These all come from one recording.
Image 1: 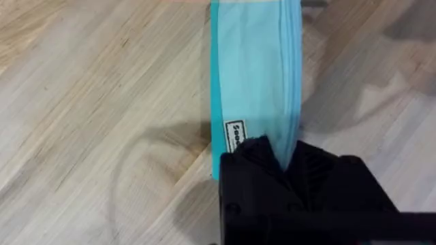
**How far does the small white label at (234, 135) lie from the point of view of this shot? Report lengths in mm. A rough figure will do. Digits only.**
204

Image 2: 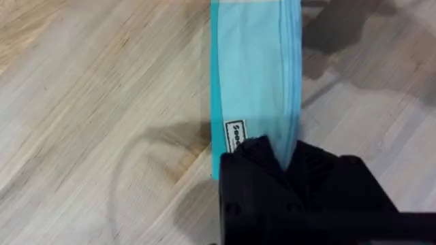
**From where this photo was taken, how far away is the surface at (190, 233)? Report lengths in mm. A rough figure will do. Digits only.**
256

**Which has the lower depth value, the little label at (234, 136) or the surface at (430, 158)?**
little label at (234, 136)

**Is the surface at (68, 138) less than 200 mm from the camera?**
No.

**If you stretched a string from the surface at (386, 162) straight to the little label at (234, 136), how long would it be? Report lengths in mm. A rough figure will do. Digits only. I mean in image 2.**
175

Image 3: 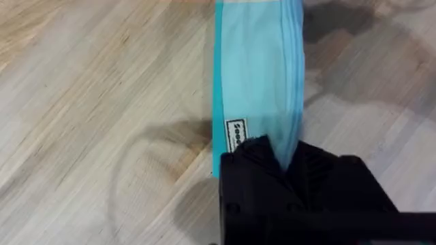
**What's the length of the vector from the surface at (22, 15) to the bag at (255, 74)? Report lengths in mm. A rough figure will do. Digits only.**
282

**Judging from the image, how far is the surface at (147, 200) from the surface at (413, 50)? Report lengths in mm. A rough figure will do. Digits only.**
332

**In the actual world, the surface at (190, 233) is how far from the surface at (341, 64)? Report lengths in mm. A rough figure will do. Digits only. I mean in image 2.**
244

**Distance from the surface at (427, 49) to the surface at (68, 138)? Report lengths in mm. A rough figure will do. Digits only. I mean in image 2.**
407

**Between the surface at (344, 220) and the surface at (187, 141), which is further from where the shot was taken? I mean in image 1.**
surface at (187, 141)

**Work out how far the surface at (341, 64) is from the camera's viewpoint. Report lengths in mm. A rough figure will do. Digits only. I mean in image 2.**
274

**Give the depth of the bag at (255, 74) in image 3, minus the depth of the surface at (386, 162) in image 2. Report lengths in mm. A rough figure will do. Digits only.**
-70

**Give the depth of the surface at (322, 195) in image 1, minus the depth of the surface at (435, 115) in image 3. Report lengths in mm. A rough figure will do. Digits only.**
-129

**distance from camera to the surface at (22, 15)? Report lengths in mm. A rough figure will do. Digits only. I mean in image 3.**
284

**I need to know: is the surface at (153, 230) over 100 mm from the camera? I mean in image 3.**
Yes.

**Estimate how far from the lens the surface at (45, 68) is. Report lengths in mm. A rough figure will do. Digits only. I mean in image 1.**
278

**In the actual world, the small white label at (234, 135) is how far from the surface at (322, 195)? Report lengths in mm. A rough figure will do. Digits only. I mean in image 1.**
85

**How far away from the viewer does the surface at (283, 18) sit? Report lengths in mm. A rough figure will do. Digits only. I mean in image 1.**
181

